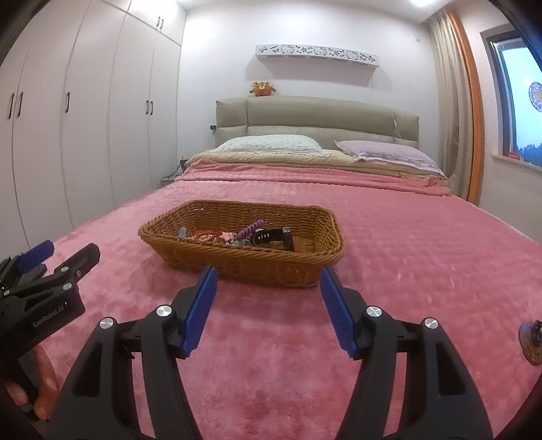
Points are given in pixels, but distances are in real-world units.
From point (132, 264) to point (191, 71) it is 218.9 cm.
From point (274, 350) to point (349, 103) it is 190.3 cm.
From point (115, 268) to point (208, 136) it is 188.4 cm.
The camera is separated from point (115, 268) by 26.9 cm.
